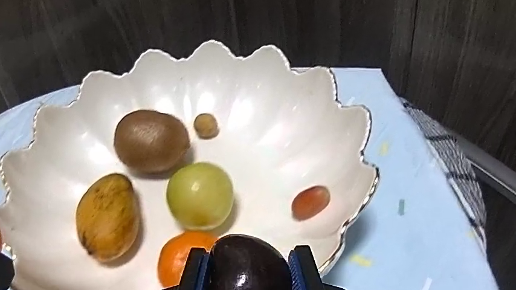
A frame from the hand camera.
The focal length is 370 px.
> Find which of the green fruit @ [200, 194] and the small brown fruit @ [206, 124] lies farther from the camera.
The small brown fruit.
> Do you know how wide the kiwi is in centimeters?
Approx. 6.4 centimeters.
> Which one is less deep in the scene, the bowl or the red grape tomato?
The red grape tomato.
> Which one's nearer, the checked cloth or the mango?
The mango.
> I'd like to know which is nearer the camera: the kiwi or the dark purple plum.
The dark purple plum.
